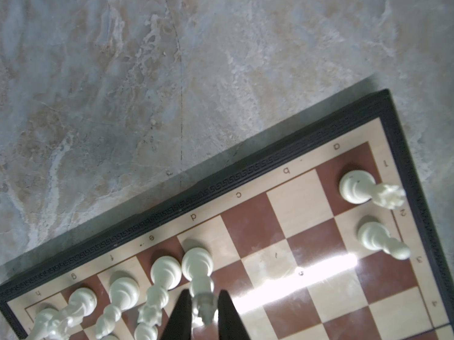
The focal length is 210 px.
The board seen at x=326, y=310 lies to the gripper's right.
To line up on the board seen at x=326, y=310, the camera view shows the gripper should go down.
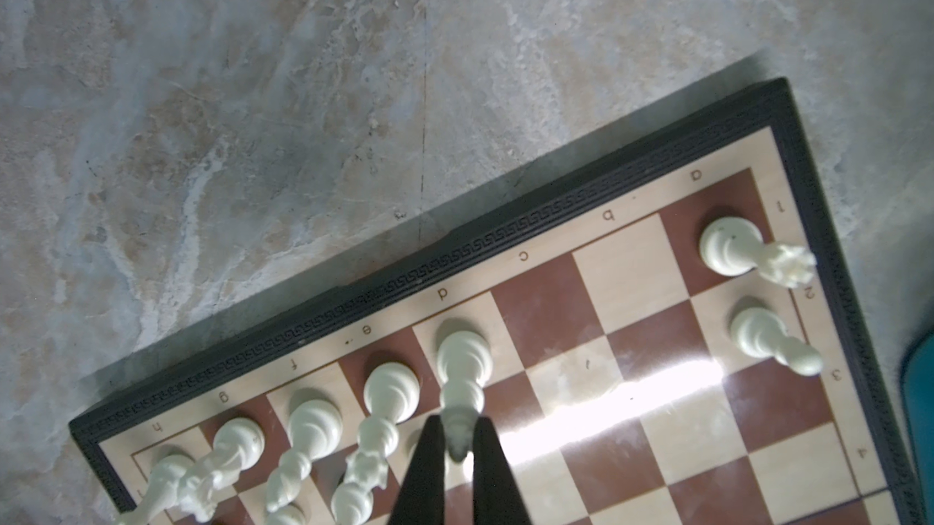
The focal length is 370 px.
The board seen at x=619, y=280 lies to the gripper's right.
To line up on the board seen at x=619, y=280, the camera view shows the gripper should go up.
